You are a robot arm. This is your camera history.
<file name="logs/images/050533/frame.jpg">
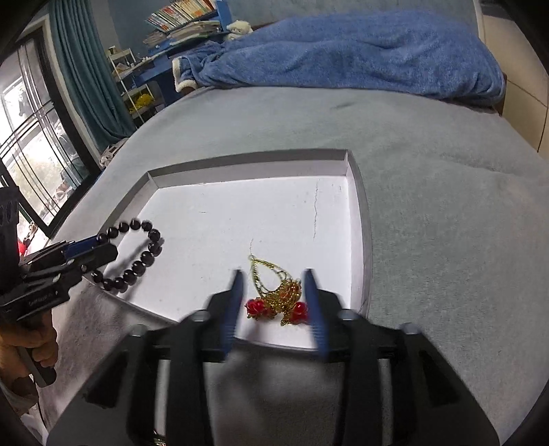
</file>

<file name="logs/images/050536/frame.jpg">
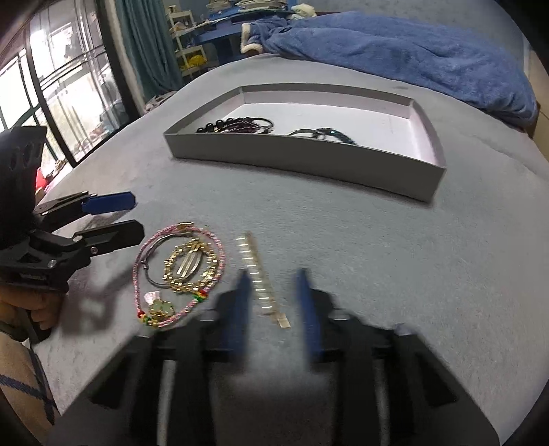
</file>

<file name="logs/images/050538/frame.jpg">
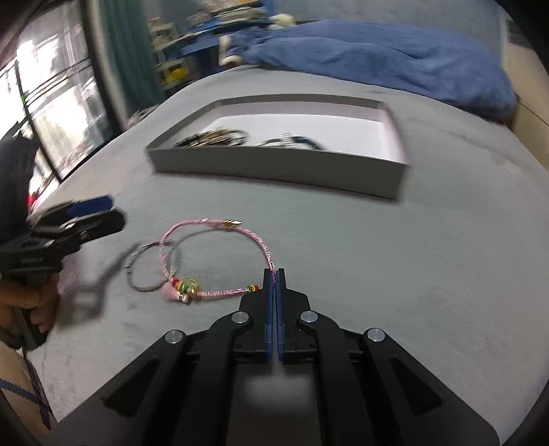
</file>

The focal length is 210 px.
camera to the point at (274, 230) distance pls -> Approx. 6.1 inches
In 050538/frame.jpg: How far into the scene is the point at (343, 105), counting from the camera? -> Approx. 10.8 inches
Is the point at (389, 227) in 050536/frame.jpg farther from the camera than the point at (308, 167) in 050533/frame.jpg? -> No
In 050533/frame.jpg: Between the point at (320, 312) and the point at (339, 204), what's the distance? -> Approx. 5.4 inches
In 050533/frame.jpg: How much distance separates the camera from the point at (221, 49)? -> Approx. 31.4 inches
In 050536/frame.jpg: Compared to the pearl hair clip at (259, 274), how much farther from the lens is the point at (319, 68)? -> Approx. 17.5 inches
